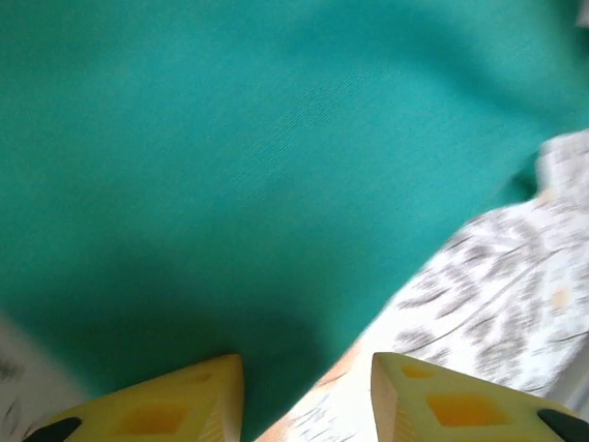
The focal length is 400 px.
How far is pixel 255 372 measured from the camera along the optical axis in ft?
0.326

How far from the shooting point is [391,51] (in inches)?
3.98

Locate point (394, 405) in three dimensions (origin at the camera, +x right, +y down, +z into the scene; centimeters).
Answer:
(1.8, 3.3, 7.1)

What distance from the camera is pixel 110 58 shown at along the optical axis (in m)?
0.085

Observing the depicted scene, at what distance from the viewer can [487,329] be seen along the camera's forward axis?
171 mm

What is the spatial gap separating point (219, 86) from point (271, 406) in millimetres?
79

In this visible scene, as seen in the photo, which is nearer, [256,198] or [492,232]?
[256,198]

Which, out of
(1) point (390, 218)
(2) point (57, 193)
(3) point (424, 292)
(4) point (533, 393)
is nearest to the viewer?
(2) point (57, 193)

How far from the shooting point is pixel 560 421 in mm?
59

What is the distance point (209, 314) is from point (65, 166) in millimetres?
44

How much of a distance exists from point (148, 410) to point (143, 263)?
3.1cm

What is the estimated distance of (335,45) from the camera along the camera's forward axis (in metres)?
0.097

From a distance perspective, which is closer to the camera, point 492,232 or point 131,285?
point 131,285

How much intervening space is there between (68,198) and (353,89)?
0.227 ft

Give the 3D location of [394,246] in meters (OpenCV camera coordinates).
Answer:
(0.029, 0.007, 0.114)

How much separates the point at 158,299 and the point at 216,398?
29mm

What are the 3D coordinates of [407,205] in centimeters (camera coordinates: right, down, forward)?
(3.2, -0.4, 11.2)

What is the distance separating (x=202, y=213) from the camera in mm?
95

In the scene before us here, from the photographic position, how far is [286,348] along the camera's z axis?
0.103m

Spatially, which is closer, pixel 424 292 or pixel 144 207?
pixel 144 207

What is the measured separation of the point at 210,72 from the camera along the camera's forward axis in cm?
9.3

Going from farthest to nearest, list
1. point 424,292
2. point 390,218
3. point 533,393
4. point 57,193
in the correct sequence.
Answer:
point 533,393
point 424,292
point 390,218
point 57,193

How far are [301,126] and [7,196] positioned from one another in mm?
63
